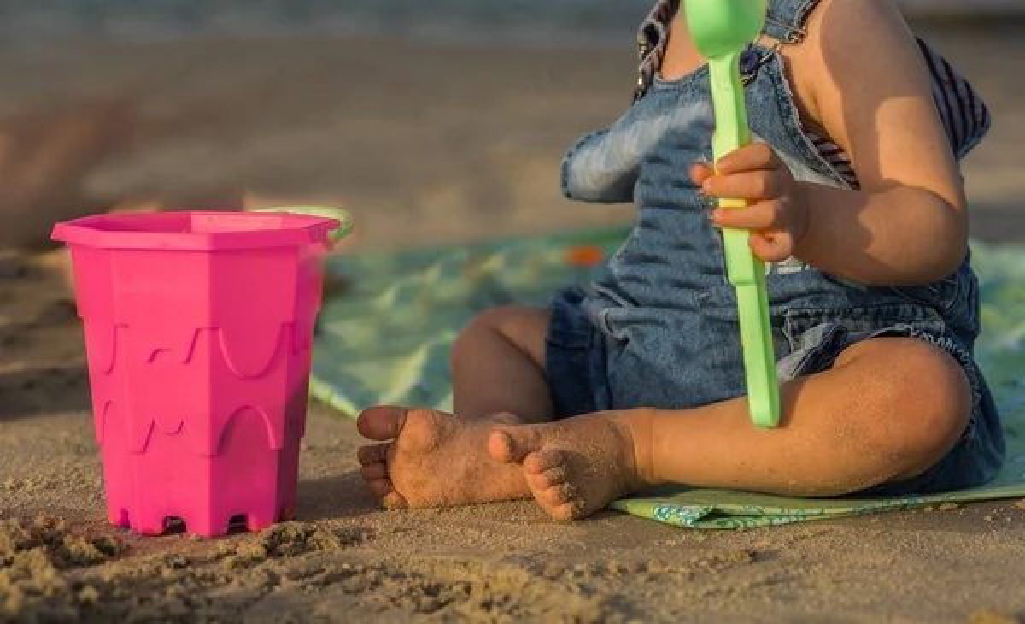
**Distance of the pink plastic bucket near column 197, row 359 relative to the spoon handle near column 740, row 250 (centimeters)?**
31 centimeters

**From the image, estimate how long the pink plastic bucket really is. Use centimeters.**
18 centimeters

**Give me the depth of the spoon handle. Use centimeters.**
119 centimeters

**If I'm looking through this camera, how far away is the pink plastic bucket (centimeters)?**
122 centimeters

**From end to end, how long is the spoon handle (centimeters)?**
20 centimeters

